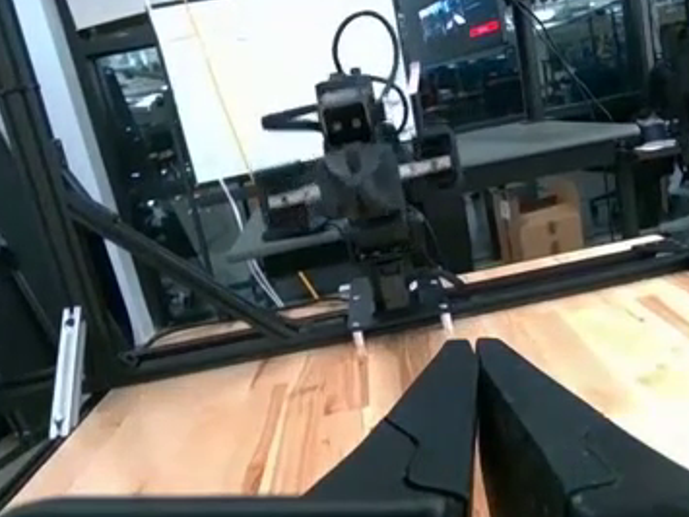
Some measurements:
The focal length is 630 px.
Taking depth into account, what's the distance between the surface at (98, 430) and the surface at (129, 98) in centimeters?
about 322.9 cm
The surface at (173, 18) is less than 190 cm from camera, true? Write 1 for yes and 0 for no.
0
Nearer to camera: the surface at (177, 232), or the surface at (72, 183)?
the surface at (72, 183)
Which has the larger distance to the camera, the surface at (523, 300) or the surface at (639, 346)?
the surface at (523, 300)
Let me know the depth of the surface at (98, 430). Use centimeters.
about 67.2 cm
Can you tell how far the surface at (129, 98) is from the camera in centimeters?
about 358.1 cm
